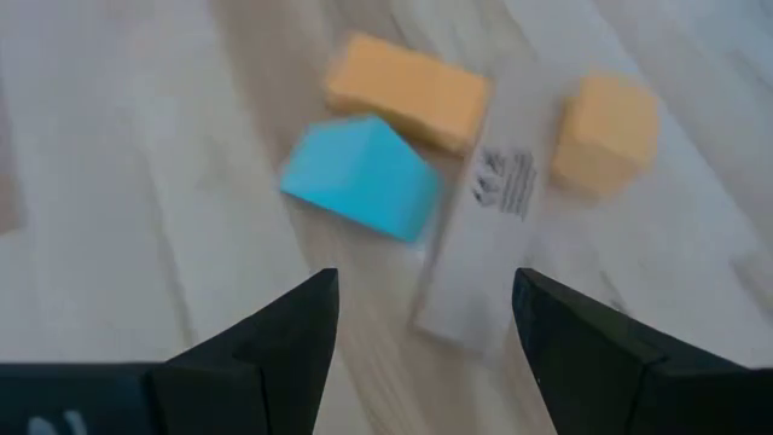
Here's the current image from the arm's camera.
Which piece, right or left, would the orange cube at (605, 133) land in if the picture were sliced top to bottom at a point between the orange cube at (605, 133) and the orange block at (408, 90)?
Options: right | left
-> right
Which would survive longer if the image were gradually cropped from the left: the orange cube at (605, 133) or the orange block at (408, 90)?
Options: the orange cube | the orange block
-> the orange cube
